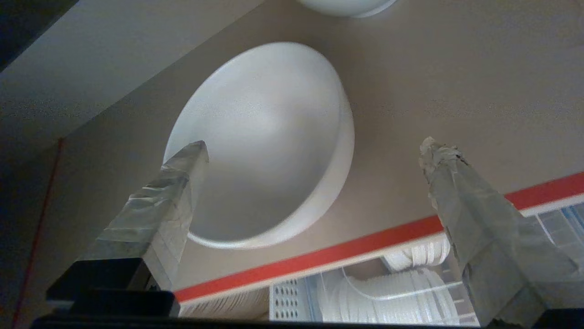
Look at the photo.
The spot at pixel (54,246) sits 0.356 m from the camera.
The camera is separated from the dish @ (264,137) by 0.212 m.
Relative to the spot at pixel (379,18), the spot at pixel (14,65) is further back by 0.115 m.
